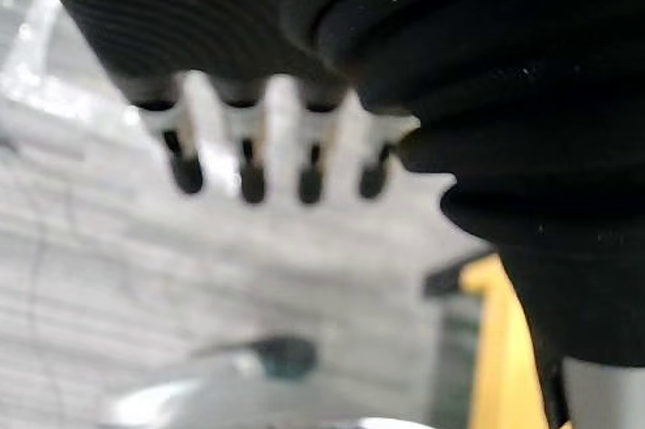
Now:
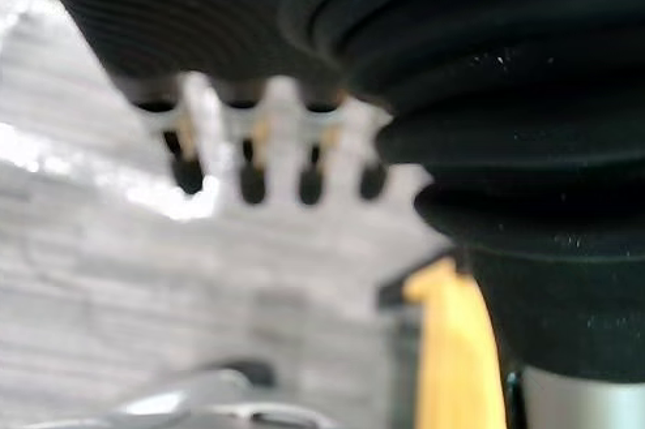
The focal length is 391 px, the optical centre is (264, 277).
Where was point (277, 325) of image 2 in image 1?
[322, 305]
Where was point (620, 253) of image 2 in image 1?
on the gripper
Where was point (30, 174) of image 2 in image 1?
[85, 131]
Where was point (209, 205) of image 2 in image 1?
hidden
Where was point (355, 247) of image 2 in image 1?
[405, 232]
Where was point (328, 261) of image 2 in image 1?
[376, 244]
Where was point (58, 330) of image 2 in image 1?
[106, 293]
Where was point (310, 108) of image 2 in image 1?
on the gripper
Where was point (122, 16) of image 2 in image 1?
on the gripper
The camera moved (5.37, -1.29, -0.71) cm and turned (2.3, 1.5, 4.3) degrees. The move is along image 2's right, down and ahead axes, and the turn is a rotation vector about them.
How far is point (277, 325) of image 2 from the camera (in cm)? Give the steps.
Same point in image 1: (322, 305)
Lens distortion: small
Corrected for the turn = (322, 305) rotated by (-2.3, -1.5, -4.3) degrees = (314, 317)
Shift in x = 314 - 277 = 37 px
Pixels from centre = 314 - 264 = 50 px
Depth = (focal length × move right - pixels from centre × move ahead) / shift = (391 × 5.37 - 50 × (-0.71)) / 37 = (2099.67 - (-35.5)) / 37 = 2135.17 / 37 = 57.7 cm
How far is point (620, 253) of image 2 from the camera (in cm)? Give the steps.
Same point in image 1: it moves with the camera, so can't triangulate
Depth by eye ≈ 4.5 cm
